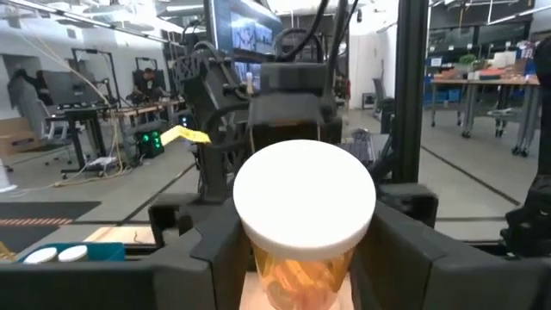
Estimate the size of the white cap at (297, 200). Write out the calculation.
Physical size ≈ 4.2 cm
Edge pixels: (234, 200), (374, 200)
Size in the image = 374 - 234 = 140 px
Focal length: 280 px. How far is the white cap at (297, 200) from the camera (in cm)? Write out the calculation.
Distance from the camera = focal length * physical size / size in the image = 280 * 4.2 / 140 = 8.4 cm
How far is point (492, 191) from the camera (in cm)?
270.0
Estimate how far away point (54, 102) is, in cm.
351.7
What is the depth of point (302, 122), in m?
0.175
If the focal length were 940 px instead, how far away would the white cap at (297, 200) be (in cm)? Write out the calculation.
Distance from the camera = focal length * physical size / size in the image = 940 * 4.2 / 140 = 28.2 cm
